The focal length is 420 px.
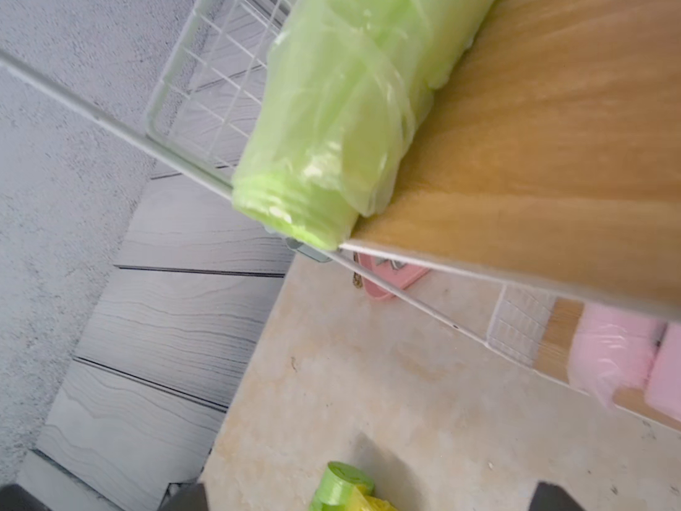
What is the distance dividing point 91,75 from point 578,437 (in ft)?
2.088

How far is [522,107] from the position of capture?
10.9 cm

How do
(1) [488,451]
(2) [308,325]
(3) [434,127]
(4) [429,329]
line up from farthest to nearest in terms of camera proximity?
(2) [308,325] → (4) [429,329] → (1) [488,451] → (3) [434,127]

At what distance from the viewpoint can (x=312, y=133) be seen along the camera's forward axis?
4.26 inches

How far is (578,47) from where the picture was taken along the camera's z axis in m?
0.102

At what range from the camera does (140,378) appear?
64.5 centimetres

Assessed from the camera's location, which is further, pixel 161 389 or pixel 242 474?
pixel 161 389

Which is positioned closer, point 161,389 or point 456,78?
point 456,78

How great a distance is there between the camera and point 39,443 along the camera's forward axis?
23.25 inches

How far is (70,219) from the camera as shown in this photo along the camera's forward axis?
1.837 feet

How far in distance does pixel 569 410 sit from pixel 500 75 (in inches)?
10.40

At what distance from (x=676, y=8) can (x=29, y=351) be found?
2.256 feet

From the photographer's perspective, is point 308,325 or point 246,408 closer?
point 308,325

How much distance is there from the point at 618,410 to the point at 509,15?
0.861 feet

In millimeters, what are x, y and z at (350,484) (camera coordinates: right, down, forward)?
(11, 195, 379)

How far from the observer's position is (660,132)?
0.261 feet

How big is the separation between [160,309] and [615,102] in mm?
650

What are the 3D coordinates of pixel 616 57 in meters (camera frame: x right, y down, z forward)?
(0.065, -0.043, 0.093)

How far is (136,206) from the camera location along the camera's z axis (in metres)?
0.598

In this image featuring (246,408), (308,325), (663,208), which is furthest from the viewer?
(246,408)

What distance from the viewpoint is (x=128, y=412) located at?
646mm

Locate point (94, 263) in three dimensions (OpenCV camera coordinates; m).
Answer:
(-0.325, 0.010, 0.583)

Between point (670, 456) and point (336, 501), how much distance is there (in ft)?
0.872
